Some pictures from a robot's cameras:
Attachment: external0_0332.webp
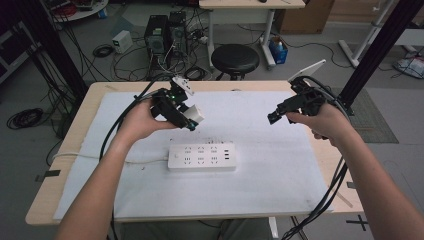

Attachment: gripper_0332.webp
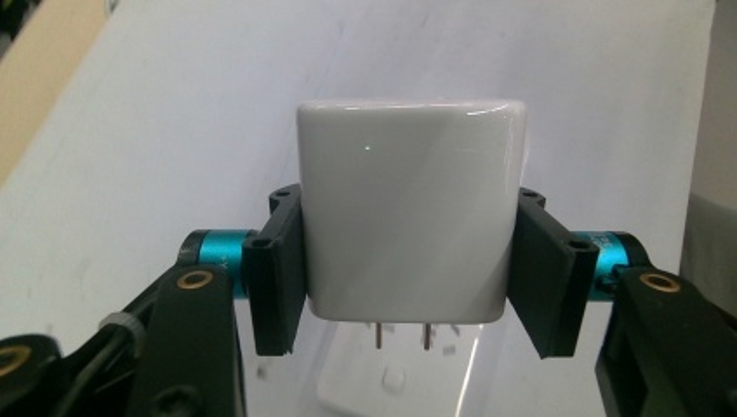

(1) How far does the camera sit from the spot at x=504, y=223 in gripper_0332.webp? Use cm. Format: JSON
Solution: {"answer_cm": 8.5}
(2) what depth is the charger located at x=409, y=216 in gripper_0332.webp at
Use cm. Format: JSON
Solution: {"answer_cm": 8.4}
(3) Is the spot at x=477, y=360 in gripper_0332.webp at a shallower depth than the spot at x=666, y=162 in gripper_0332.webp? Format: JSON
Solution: {"answer": true}
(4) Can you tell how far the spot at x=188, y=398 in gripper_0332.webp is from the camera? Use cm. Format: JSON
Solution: {"answer_cm": 4.7}
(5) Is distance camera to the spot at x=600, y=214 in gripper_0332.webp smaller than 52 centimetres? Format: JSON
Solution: {"answer": true}
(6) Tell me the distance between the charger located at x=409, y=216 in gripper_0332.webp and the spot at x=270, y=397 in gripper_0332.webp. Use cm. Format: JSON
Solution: {"answer_cm": 21.6}
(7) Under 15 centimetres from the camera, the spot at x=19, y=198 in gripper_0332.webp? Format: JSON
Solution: {"answer": false}
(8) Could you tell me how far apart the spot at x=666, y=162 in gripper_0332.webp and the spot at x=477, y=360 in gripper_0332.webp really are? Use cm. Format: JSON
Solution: {"answer_cm": 21.4}
